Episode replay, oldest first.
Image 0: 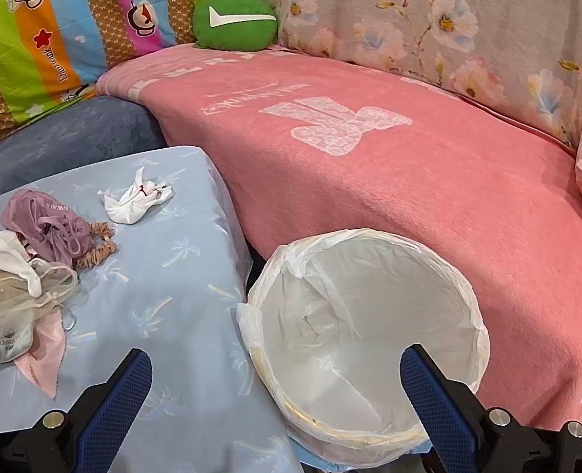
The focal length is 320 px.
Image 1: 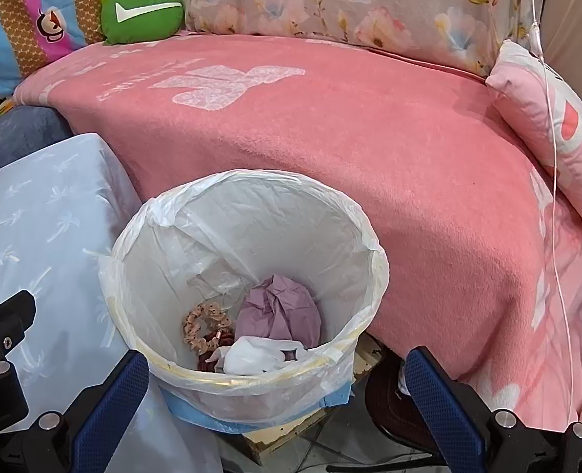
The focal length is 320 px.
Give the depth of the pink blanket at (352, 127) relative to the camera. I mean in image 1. 41.2 centimetres.
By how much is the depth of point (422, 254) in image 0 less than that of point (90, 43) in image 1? 58.1 centimetres.
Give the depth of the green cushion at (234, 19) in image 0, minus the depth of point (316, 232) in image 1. 68.3 centimetres.
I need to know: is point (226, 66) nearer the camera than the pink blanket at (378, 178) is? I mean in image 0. No.
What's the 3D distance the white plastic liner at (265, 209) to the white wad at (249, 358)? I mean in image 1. 18.0 centimetres.
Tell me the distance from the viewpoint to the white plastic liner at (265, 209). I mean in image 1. 38.3 centimetres.
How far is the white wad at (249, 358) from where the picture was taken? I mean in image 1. 35.7 centimetres.
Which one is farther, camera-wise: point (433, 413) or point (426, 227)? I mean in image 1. Point (426, 227).
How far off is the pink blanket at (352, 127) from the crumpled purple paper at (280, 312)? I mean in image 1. 26.6 centimetres.
